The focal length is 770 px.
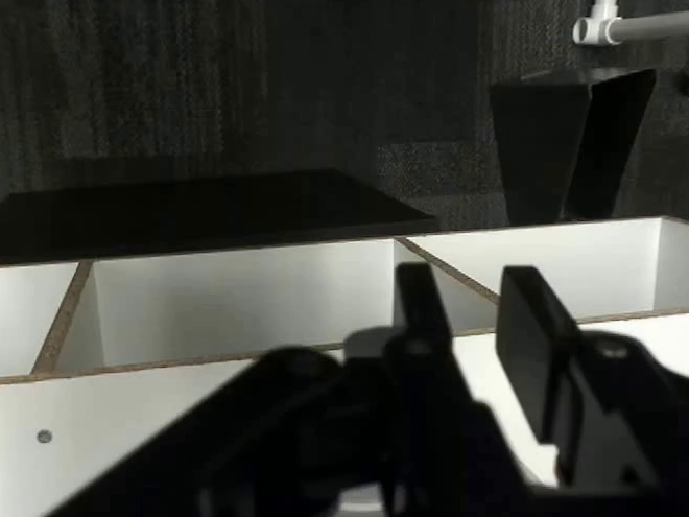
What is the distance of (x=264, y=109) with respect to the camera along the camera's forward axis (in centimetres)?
119.0

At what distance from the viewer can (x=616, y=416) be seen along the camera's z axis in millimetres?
105

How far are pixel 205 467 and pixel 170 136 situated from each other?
3.679 ft

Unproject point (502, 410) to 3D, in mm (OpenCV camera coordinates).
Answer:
(99, 96, 482)

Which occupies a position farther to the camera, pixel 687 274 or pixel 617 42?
pixel 617 42

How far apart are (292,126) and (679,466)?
45.04 inches

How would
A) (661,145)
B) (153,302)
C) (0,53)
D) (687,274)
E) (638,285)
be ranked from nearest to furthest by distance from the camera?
(153,302) → (687,274) → (638,285) → (0,53) → (661,145)

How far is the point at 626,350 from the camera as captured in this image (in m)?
0.128

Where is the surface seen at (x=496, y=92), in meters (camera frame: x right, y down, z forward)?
(0.245, -0.268, 1.248)

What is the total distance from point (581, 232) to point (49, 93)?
0.778 meters

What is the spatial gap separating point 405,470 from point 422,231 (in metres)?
0.712

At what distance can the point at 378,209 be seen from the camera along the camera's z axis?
87.4 centimetres

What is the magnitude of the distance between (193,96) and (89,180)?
0.203 m

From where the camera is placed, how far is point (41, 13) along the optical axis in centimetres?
109.1

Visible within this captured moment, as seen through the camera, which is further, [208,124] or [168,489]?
[208,124]

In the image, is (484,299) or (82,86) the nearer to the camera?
(484,299)

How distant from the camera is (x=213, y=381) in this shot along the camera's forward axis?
0.435m

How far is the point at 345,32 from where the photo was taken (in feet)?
3.907

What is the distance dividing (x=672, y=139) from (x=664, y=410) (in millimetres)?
1388

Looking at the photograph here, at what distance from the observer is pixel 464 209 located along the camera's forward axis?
1.299 m

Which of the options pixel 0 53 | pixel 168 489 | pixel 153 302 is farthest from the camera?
pixel 0 53

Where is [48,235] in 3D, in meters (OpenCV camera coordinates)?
(-0.320, -0.025, 0.824)

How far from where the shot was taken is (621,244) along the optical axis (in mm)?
815
